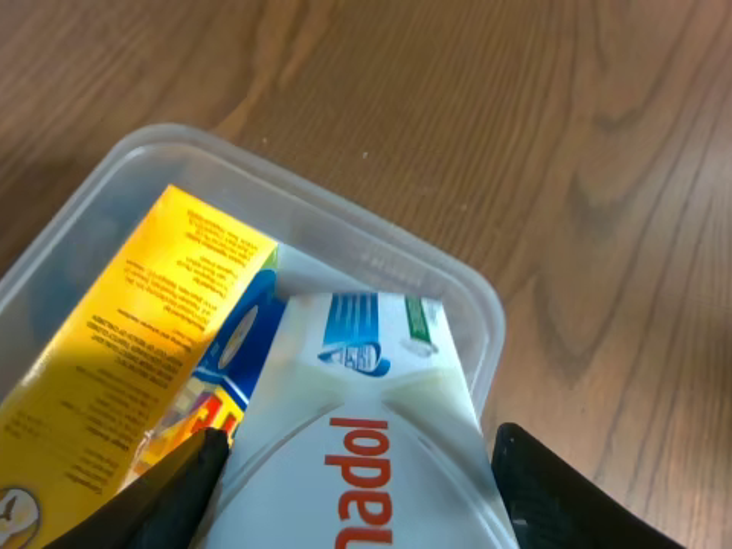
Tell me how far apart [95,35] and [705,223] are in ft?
1.274

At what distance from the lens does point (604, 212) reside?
309mm

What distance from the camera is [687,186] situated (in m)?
0.334

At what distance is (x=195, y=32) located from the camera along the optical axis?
0.286 meters

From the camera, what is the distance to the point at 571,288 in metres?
0.284

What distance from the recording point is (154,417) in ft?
0.431

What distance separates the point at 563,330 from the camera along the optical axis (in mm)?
274

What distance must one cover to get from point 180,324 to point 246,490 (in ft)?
0.253

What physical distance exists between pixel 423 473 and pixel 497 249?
0.218 meters

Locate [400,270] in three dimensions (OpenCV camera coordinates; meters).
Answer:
(0.011, -0.001, 0.168)

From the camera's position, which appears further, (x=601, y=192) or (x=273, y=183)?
(x=601, y=192)

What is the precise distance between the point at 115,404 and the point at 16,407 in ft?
0.082

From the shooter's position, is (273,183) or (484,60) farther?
(484,60)

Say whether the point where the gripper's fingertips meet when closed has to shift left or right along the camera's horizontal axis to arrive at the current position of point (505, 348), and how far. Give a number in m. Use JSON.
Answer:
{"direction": "right", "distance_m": 0.077}

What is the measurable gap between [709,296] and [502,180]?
0.477 ft

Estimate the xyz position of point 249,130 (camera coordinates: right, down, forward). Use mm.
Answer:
(-65, -80, 271)

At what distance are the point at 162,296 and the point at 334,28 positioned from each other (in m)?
0.237

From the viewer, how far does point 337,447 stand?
0.081 metres

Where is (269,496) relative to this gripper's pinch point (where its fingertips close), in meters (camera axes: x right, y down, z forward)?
(-0.010, 0.000, -0.021)

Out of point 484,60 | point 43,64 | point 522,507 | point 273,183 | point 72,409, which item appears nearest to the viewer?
point 522,507

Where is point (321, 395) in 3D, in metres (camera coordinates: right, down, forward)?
(-0.008, 0.022, 0.091)

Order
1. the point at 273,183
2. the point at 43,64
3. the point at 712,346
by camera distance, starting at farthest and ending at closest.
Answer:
the point at 712,346, the point at 43,64, the point at 273,183

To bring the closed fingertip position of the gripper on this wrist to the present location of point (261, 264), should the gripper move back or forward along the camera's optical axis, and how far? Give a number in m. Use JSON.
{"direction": "forward", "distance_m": 0.060}

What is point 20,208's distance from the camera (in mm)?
228

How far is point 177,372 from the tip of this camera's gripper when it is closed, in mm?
64

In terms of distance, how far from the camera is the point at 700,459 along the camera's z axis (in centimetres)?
26.6
